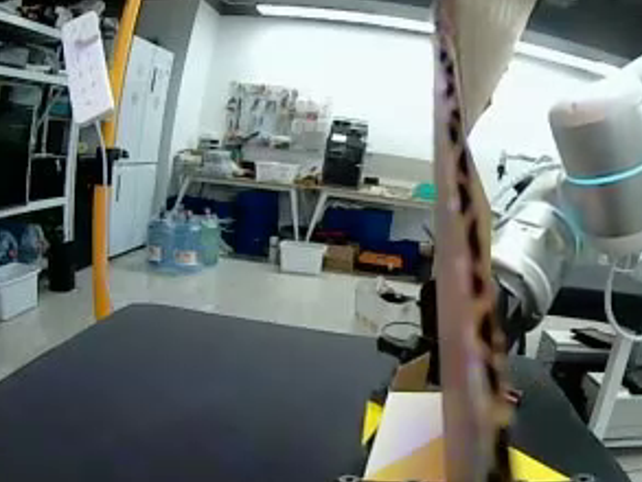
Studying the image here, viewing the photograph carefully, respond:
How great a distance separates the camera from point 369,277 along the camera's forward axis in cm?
417.3

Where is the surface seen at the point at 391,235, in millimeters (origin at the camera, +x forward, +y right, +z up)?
(4443, 676, 54)

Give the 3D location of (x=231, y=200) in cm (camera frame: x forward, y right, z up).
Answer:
(463.8, -92.5, 40.7)

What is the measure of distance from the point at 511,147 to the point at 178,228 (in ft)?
10.377

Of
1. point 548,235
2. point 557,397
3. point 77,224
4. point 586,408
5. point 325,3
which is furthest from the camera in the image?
point 325,3

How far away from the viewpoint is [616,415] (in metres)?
1.406

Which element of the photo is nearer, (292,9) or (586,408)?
(586,408)

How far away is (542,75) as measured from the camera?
161.10 inches

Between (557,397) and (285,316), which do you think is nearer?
(557,397)

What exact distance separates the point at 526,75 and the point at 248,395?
4584 mm

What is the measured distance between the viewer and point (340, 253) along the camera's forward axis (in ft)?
14.014

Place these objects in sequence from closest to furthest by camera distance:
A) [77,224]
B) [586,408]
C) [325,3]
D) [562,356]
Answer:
[586,408] → [562,356] → [77,224] → [325,3]

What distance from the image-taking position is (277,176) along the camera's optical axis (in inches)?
176.76

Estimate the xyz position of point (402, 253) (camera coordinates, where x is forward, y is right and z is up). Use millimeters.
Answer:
(4352, 769, -113)

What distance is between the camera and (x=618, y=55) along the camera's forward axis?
371.2cm

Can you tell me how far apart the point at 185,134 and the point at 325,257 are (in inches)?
79.42

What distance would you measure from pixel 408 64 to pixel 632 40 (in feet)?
7.792

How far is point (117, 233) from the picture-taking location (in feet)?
12.804

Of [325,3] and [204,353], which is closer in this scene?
[204,353]

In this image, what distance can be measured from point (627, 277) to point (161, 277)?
3227 mm

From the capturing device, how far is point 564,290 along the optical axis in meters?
1.195

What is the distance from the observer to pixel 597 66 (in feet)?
12.891

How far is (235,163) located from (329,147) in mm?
985
